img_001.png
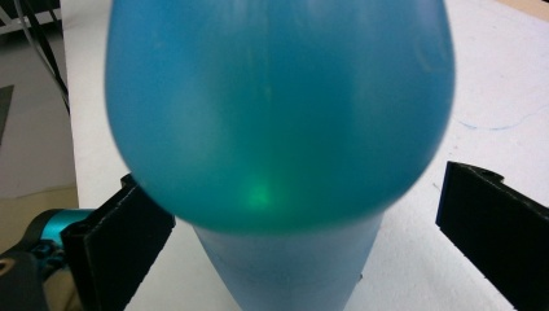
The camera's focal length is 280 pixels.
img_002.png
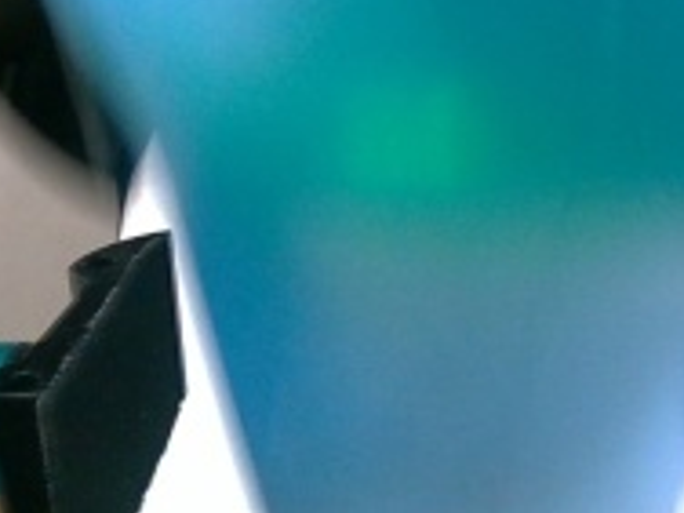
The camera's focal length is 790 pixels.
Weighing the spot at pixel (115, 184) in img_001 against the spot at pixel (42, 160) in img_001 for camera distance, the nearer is the spot at pixel (115, 184) in img_001.
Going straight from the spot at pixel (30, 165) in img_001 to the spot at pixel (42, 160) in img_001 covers 4.1 centimeters.
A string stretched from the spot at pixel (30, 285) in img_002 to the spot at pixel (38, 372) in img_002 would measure 112.6 centimeters.
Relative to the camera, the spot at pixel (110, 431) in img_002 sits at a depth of 8.0 centimeters.
